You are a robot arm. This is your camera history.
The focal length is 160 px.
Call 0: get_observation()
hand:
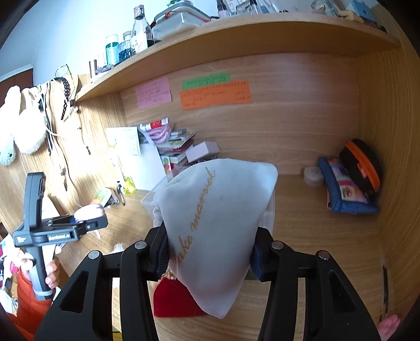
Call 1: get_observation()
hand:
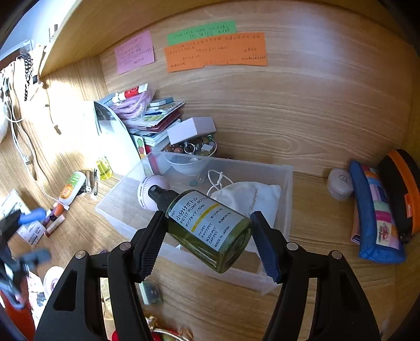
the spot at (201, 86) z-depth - 29.4 cm
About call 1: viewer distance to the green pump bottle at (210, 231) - 8.7 cm
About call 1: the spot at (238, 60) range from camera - 23.0 cm
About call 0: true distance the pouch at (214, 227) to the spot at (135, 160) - 45.3 cm
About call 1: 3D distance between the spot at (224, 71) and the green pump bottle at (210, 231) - 28.0 cm
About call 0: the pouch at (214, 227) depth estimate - 8.7 cm
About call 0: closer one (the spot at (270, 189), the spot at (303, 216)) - the spot at (270, 189)
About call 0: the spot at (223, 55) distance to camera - 30.3 cm
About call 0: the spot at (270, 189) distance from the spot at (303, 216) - 26.6 cm
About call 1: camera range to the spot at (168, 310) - 14.6 cm
